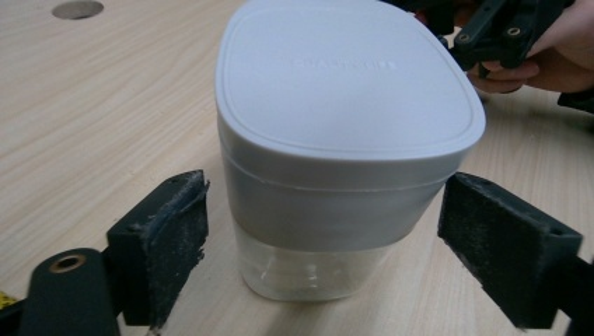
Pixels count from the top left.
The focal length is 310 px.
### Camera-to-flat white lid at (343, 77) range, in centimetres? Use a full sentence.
The flat white lid at (343, 77) is at a depth of 9.5 cm.

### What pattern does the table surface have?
It has a light wood-grain pattern.

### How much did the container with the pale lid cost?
The photo can't show what the container cost.

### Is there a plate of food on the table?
No, there isn't one in view.

